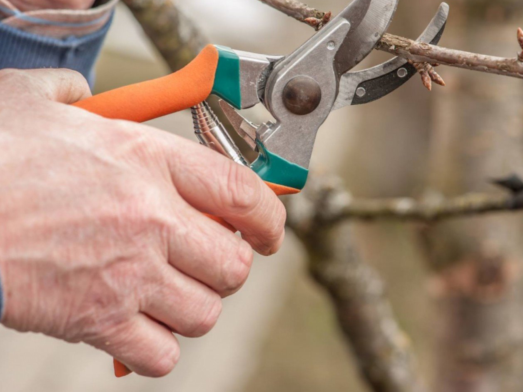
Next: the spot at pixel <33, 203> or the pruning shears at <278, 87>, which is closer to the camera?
The spot at pixel <33, 203>
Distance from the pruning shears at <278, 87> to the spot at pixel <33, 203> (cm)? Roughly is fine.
11 cm
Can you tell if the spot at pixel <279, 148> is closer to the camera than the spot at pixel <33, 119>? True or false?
False
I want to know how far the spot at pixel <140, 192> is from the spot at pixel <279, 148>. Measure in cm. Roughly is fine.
7 cm
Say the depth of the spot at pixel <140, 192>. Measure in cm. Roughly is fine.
33 cm
